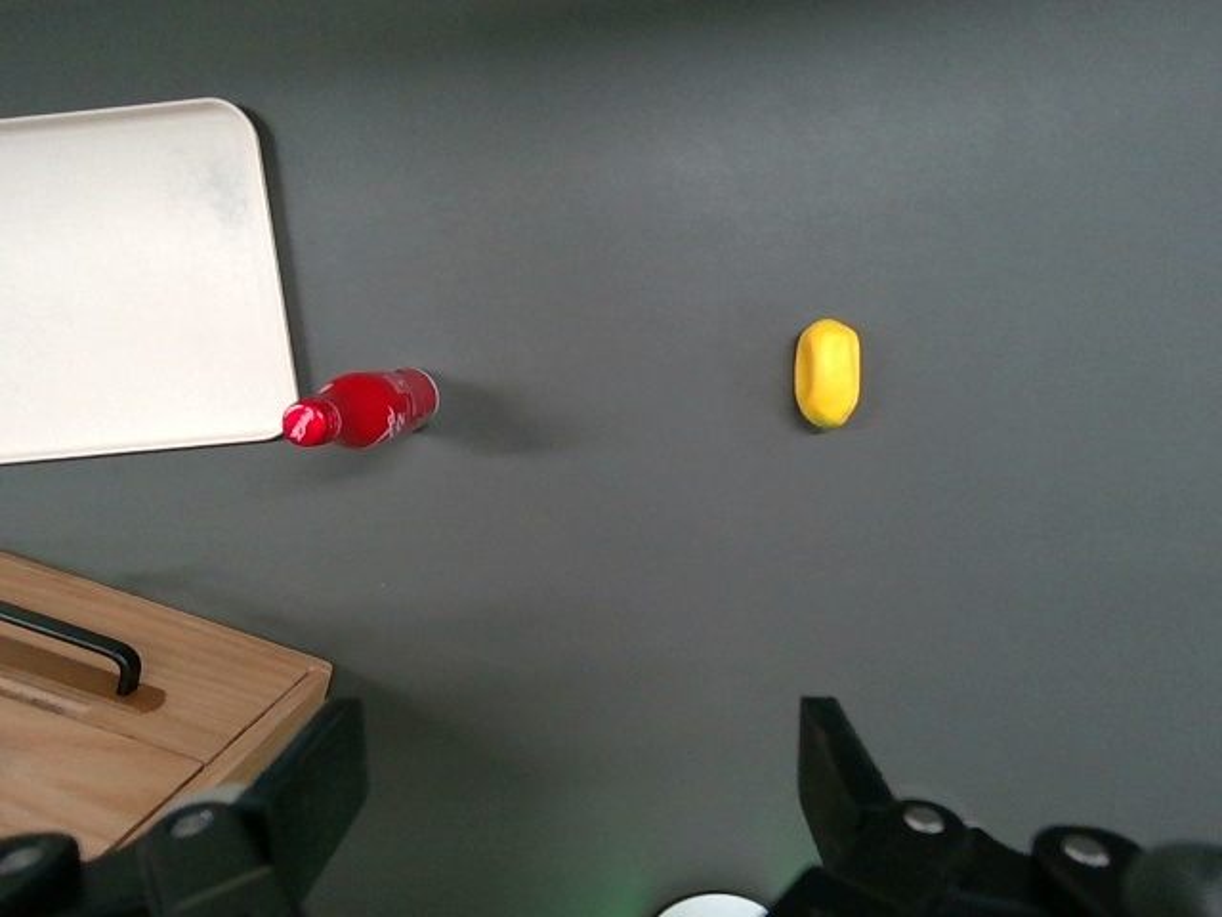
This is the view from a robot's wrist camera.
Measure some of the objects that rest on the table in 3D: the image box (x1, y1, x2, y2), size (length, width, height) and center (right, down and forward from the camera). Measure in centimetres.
red bottle: [283, 369, 439, 449]; [4.7, 4.5, 18.6]; [-16.0, -3.8, 51.8] cm

